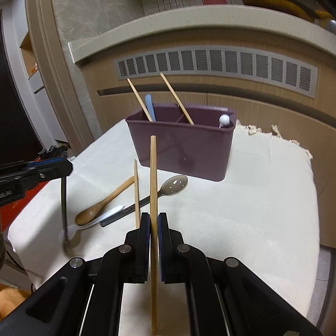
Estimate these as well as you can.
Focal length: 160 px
Could you estimate how far the purple divided caddy seen at [185, 149] is from the camera, in inches? Roughly is fine. Answer in JSON.
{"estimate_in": 10}
Find the depth of the wooden spoon seen at [105, 204]. (Unit: inches) Roughly is fine. Answer in JSON.
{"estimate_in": 10}
is the camera less than 2 in away from the wooden chopstick seen at [153, 181]
Answer in JSON.
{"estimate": false}
how far is the white spoon seen at [100, 219] from the grey-bowled spoon seen at [172, 185] in real life
(Unit: inches) Roughly is fine. Answer in JSON.
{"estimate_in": 5}
For this image, is the camera closer to the vent seen at [216, 64] or not, when compared with the white spoon seen at [100, 219]? Answer in JSON.
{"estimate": false}
How much further from the lens than pixel [207, 284] is the white cloth seen at [244, 206], in inches? Roughly is fine. Answer in JSON.
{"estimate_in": 7}
Between the grey-bowled spoon seen at [172, 185] and pixel [117, 92], which is nearer the lens? Answer in JSON.
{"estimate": "grey-bowled spoon seen at [172, 185]"}
For my depth test, please say which of pixel [278, 161] and pixel [234, 102] is the farther object. Answer in JSON.
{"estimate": "pixel [234, 102]"}
